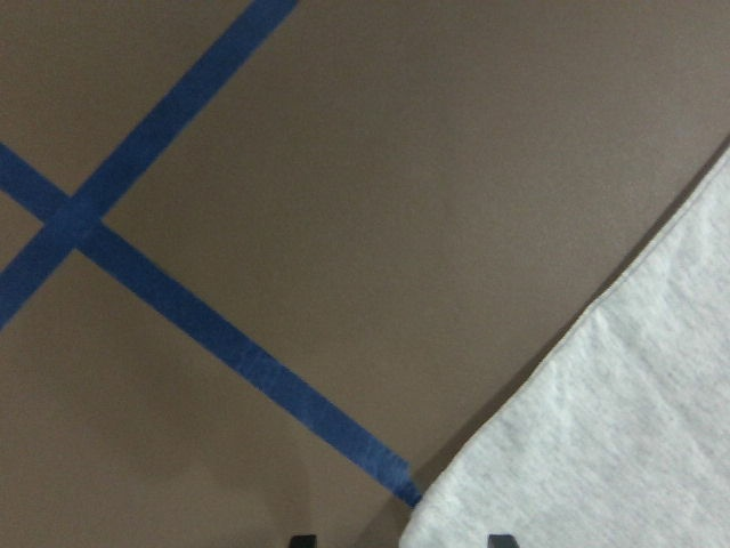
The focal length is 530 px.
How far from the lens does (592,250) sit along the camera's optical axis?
178mm

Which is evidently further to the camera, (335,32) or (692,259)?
(692,259)

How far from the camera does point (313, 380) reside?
0.525 ft

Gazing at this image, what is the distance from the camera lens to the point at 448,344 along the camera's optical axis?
168 mm

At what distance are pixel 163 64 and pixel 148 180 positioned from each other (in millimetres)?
34

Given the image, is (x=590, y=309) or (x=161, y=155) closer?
(x=161, y=155)

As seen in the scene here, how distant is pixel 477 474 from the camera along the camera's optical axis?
16.7 centimetres

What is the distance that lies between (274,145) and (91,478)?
0.356 feet

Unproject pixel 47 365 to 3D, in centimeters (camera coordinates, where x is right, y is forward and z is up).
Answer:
(-8.8, 14.7, -2.5)

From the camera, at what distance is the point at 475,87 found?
17.1 centimetres

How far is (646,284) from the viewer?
7.10 inches

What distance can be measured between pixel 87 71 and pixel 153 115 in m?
0.021

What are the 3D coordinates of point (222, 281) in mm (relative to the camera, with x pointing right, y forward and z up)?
(-42, 156, -1)

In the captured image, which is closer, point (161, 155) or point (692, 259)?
point (161, 155)

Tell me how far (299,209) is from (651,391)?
13.3cm

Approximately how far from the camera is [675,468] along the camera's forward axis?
182 millimetres

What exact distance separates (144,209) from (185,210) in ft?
0.037

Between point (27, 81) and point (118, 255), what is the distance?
0.176ft

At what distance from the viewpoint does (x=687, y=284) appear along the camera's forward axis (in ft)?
0.603

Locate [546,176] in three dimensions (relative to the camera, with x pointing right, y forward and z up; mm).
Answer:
(60, 175, 33)

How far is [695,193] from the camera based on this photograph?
184 millimetres
